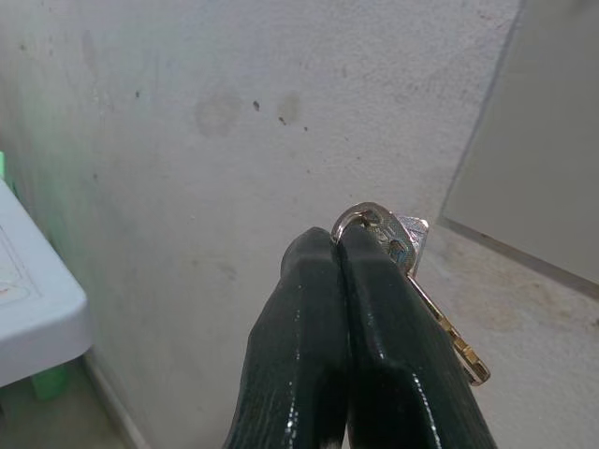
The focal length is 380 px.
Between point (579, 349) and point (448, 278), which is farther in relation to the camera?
point (448, 278)

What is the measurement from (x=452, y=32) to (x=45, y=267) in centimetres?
36.4

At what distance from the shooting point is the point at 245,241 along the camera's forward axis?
0.356 metres

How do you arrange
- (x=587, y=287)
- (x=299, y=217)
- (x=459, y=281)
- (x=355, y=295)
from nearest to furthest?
(x=355, y=295) < (x=587, y=287) < (x=459, y=281) < (x=299, y=217)

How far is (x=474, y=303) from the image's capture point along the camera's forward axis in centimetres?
21.0

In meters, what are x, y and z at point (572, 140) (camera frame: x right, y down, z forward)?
(0.117, -0.035, 0.161)

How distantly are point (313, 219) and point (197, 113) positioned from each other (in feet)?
0.558

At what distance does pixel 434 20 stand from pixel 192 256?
351 millimetres

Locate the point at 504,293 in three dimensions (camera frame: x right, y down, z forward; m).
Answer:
(0.108, 0.037, 0.197)

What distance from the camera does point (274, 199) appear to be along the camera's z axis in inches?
12.30

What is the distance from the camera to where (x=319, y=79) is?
0.831ft

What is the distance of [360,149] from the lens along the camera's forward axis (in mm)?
242

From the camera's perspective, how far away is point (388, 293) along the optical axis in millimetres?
66

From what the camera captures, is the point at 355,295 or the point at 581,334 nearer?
the point at 355,295

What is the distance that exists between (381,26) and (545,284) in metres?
0.162

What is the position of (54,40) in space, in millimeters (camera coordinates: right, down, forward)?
(-441, -329, 685)

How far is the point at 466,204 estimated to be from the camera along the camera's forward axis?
20.0 cm

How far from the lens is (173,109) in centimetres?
40.0

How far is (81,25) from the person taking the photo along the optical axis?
549 mm

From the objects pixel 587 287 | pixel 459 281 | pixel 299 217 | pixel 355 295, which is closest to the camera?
pixel 355 295

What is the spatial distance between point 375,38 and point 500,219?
12.2cm

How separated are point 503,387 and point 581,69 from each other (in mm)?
164

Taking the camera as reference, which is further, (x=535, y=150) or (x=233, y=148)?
(x=233, y=148)
